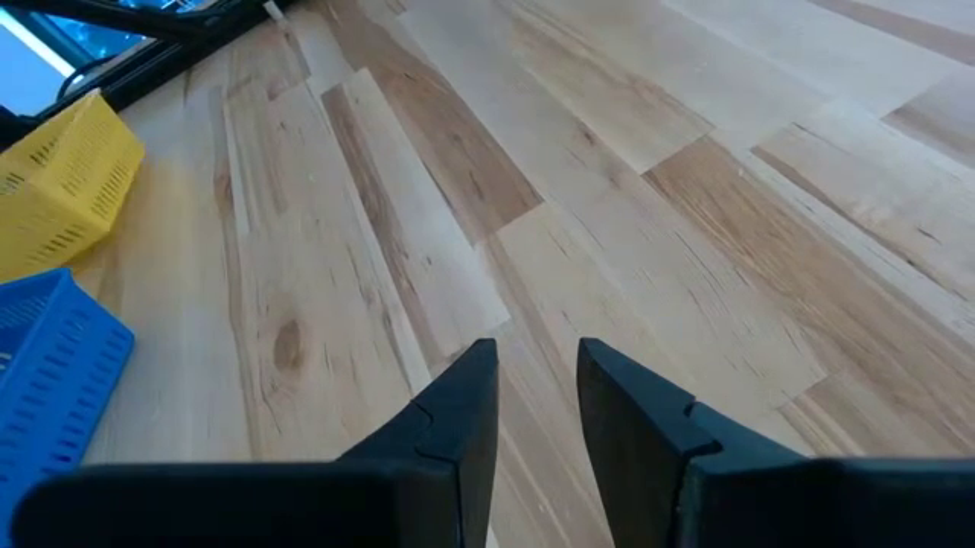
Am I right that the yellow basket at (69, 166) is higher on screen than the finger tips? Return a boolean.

true

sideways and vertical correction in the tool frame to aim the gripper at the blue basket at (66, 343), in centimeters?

left by 24.1 centimeters / down by 7.1 centimeters

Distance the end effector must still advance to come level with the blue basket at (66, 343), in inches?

approx. 5.4 inches

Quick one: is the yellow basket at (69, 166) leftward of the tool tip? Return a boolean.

true

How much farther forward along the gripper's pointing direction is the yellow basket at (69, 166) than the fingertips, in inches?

approx. 10.5 inches

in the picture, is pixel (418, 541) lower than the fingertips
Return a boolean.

true

